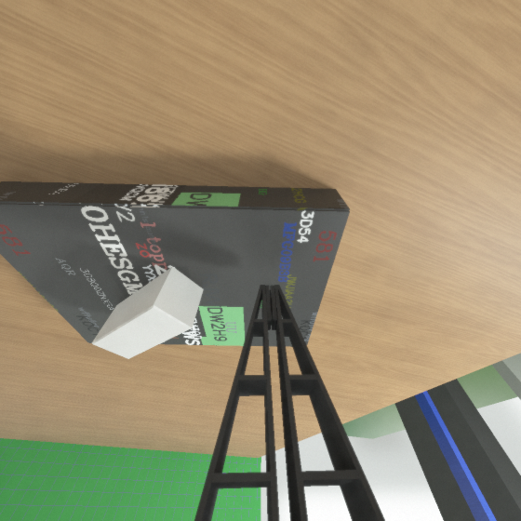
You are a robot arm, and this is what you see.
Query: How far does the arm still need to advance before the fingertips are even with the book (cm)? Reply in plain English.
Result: 1.6cm or so.
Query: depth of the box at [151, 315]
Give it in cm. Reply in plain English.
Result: I'd estimate 11.1cm.
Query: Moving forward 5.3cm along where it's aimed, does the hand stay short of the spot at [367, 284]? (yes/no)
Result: No.
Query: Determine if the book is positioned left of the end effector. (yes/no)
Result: Yes.
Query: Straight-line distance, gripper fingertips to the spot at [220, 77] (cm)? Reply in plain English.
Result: 10.6cm.
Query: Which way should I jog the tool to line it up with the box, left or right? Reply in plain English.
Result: The box? left.
